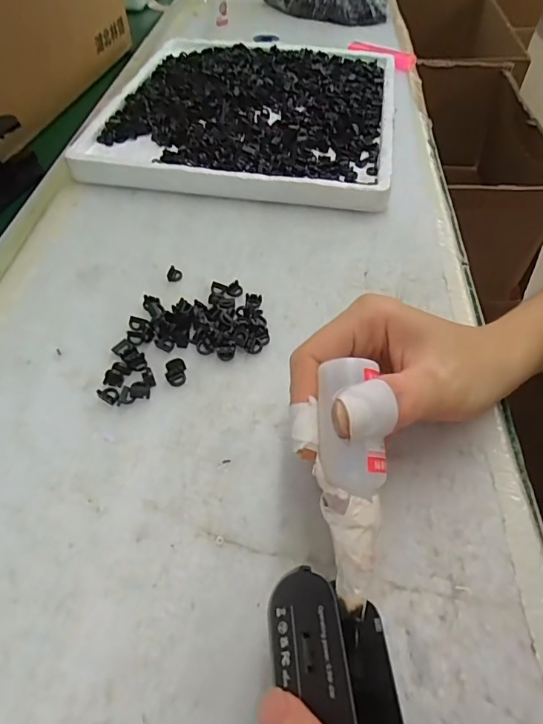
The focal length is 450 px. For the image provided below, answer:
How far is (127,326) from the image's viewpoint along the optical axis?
0.265 m

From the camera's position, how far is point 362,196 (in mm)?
329

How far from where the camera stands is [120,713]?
15.4 cm

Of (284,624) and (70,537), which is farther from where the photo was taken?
(70,537)

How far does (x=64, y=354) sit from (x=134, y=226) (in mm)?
125

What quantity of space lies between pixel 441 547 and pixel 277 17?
727mm

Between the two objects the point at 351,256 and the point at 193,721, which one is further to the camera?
the point at 351,256

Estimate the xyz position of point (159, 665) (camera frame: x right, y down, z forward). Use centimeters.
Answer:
(-4.1, 11.0, 16.3)

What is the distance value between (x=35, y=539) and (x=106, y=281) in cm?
16.6

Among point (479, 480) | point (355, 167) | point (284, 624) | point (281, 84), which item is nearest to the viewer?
point (284, 624)

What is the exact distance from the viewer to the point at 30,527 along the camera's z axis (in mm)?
196

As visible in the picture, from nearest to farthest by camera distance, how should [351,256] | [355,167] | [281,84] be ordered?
[351,256] → [355,167] → [281,84]

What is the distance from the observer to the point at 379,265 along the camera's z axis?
306 millimetres

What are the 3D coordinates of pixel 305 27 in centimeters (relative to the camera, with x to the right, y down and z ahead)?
(4.8, -46.4, 62.6)

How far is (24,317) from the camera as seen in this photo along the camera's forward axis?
10.73 inches

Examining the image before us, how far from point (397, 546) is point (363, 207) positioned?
0.242m

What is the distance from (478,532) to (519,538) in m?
0.017

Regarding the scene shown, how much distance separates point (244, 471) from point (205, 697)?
0.088m

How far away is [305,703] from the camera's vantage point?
0.403 feet

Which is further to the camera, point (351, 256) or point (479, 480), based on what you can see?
point (351, 256)

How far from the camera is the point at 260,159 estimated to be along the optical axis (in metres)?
0.351

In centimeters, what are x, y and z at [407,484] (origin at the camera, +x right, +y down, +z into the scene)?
(6.4, 5.7, 21.2)

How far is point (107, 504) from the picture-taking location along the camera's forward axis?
205 millimetres
